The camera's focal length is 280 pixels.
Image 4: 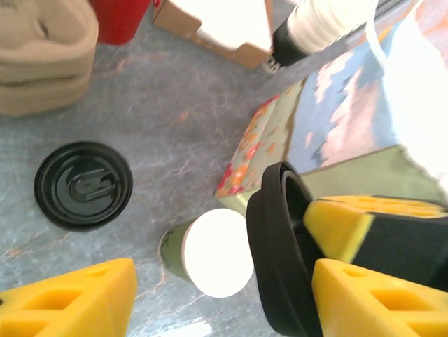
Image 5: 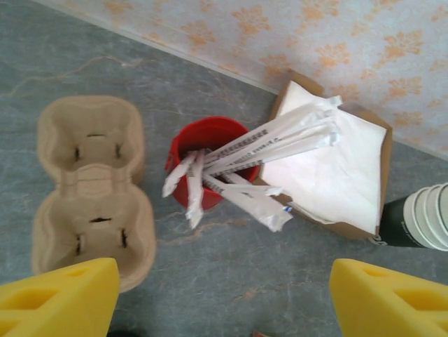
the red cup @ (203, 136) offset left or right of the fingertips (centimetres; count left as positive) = +3
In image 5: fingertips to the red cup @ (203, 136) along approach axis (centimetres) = 28
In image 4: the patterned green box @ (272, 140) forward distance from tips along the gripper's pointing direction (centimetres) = 28
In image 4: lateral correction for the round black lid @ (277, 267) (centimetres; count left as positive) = -2
